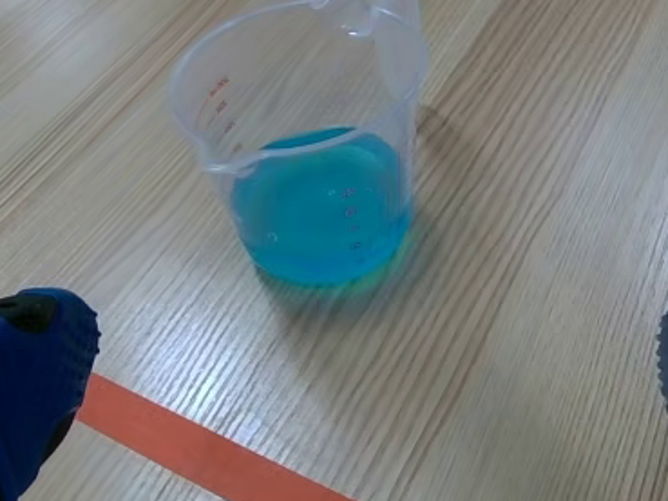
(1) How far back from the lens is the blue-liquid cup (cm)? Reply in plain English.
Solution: 31.2 cm or so.
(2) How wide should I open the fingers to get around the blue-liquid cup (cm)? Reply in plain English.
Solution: Somewhere near 7.6 cm.
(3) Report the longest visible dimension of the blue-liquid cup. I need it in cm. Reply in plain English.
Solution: Roughly 11.0 cm.
